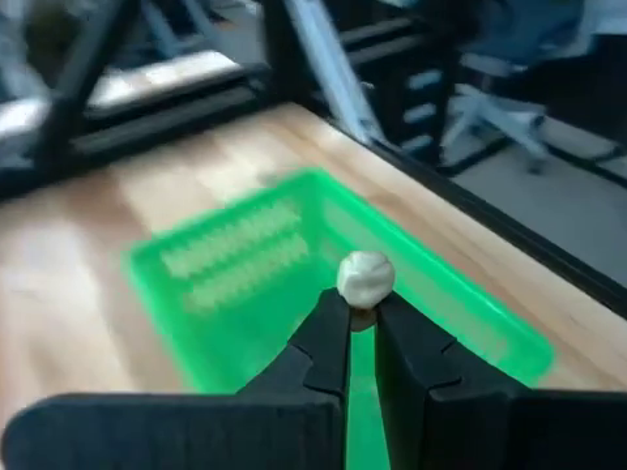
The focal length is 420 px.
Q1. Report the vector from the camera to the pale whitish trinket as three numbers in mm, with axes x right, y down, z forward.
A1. (10, 9, 97)

